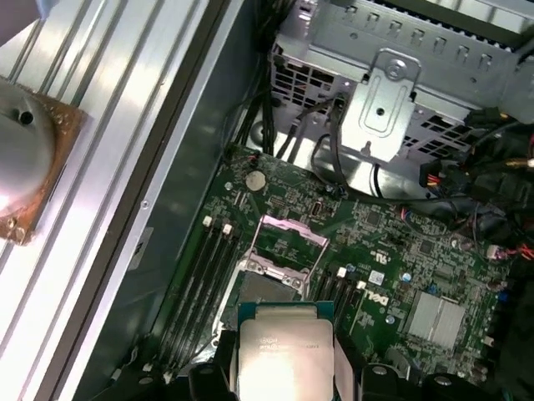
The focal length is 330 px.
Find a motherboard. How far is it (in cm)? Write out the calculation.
Position in the image: (414, 294)
Endpoints: (183, 248), (482, 358)
Apparent size = sqrt((482 - 183)**2 + (358 - 248)**2) = 319 px
Real size ~ 30.8 cm
Depth = focal length * real size / apparent size = 330 * 30.8 / 319 = 31.9 cm
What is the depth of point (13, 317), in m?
0.345
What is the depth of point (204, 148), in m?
0.270
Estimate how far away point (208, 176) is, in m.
0.316
